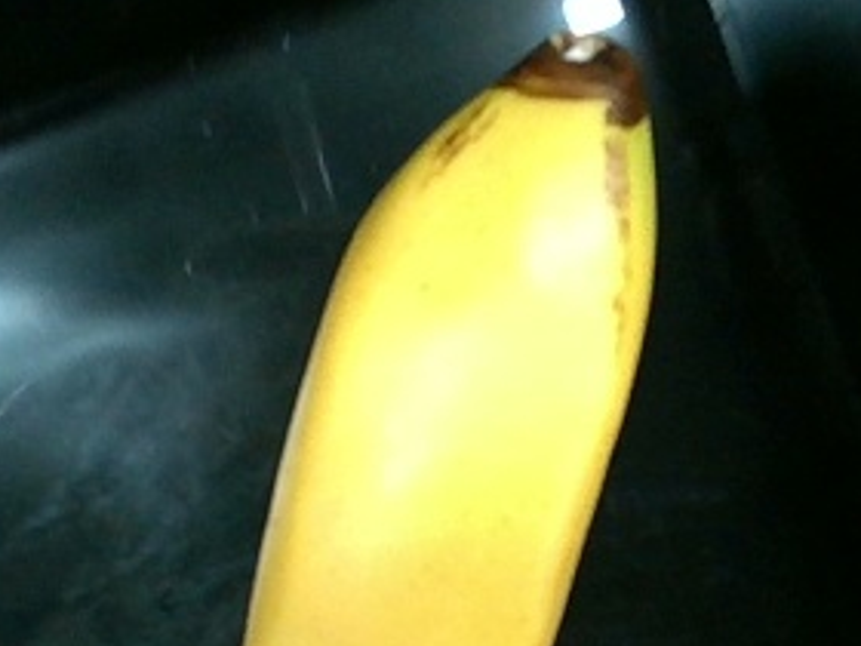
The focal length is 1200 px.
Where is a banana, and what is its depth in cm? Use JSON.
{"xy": [465, 392], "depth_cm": 12.0}
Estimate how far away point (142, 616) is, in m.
0.203
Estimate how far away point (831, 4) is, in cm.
16.2
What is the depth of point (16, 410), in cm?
19.7
